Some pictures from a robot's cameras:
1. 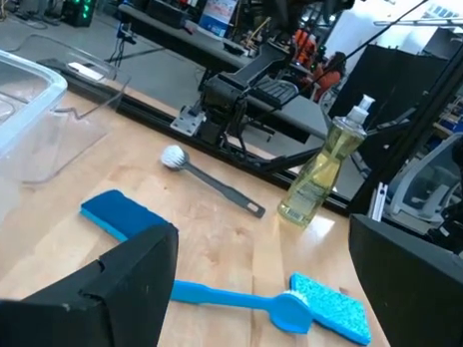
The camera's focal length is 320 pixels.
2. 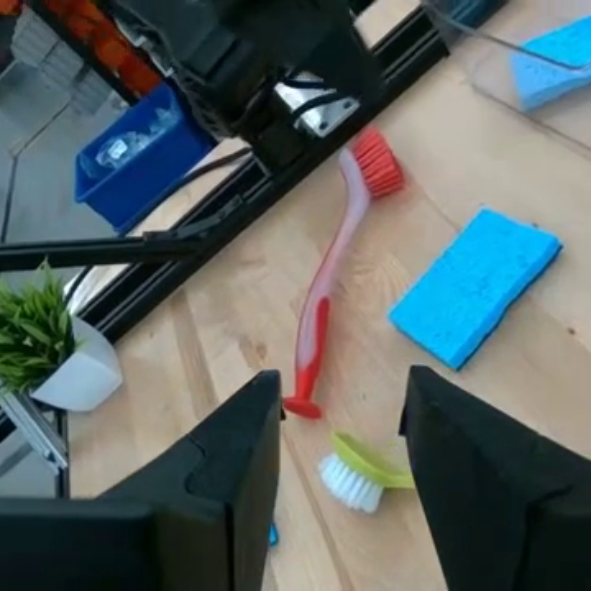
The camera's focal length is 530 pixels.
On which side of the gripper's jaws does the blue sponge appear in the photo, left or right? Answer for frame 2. right
